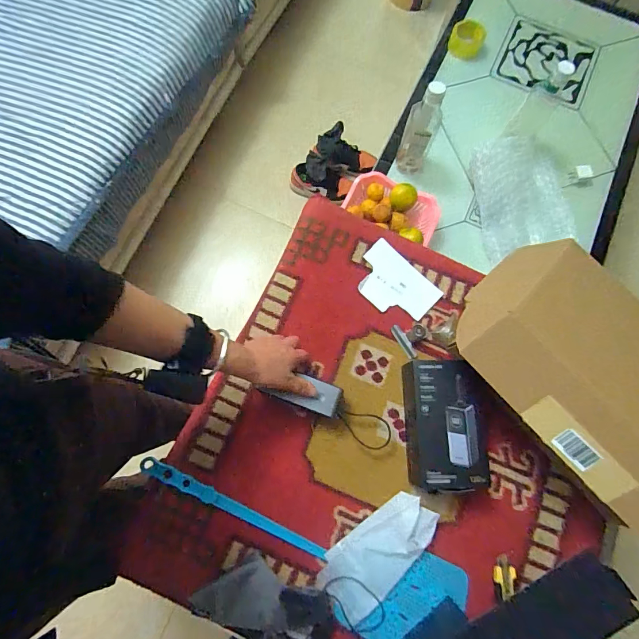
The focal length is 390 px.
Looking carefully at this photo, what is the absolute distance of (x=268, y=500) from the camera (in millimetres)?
608

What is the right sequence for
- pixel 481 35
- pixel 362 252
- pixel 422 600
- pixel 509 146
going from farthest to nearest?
pixel 481 35, pixel 509 146, pixel 362 252, pixel 422 600

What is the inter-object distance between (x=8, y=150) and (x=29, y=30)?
1.295ft

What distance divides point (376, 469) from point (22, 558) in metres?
0.484

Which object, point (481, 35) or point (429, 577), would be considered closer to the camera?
point (429, 577)

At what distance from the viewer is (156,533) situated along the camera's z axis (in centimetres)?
58.0

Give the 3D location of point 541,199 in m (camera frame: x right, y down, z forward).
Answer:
(0.590, -0.320, 1.019)

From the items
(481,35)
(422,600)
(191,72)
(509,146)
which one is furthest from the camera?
(191,72)

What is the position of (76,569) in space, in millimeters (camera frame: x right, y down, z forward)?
(-327, 335, 526)

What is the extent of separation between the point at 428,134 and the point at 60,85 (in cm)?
122.0

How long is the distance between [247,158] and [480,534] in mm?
1491

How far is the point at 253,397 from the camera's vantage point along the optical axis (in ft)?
2.096

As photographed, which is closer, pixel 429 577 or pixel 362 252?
pixel 429 577

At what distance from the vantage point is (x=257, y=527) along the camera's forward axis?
1.953ft

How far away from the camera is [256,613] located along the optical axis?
0.515 meters

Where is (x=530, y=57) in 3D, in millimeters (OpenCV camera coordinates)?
(663, -825, 1200)

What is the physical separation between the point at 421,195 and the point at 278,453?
72.3 centimetres

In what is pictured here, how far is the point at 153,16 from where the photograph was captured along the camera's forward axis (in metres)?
1.386

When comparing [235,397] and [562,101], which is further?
[562,101]

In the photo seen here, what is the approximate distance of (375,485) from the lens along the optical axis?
605 mm

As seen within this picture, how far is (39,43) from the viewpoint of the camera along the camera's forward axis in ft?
4.015

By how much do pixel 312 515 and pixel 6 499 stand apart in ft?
1.360

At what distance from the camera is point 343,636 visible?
1.859 feet
